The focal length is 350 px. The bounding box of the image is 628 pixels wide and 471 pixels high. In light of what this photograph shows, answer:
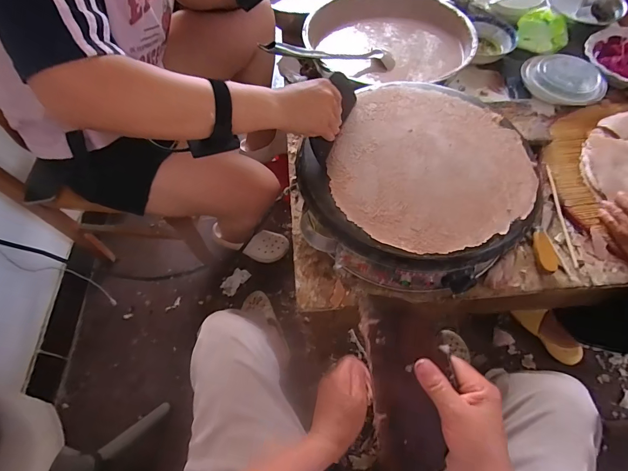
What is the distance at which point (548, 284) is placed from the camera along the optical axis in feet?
1.937

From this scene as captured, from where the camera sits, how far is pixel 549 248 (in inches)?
23.41

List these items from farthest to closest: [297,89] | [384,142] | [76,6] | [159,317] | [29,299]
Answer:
1. [159,317]
2. [29,299]
3. [384,142]
4. [297,89]
5. [76,6]

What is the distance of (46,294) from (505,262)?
107.8cm

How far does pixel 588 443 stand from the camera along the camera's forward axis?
0.444m

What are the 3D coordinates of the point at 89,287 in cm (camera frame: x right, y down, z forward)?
(-71.8, 16.5, 111.2)

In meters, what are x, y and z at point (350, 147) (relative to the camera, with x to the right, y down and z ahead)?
(0.059, -0.144, 0.567)

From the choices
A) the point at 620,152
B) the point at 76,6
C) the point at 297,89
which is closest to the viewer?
the point at 76,6

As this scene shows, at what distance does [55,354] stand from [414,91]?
3.816 ft

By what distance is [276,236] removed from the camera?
1.102 meters

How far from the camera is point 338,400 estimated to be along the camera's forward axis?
41.1cm

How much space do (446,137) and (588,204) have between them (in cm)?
33.7

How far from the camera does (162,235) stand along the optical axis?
38.34 inches

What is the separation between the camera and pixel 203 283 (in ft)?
3.572

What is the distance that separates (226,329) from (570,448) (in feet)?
1.614

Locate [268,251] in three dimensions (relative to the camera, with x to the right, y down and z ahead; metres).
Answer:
(-0.144, 0.052, 1.104)

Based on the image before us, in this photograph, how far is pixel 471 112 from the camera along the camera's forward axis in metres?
0.598

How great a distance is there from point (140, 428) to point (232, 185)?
65.5 cm

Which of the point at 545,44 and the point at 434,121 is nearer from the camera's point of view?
the point at 434,121

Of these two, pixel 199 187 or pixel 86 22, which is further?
pixel 199 187

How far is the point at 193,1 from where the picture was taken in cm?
69.1

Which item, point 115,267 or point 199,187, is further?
point 115,267

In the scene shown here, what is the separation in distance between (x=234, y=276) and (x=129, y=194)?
48.1cm
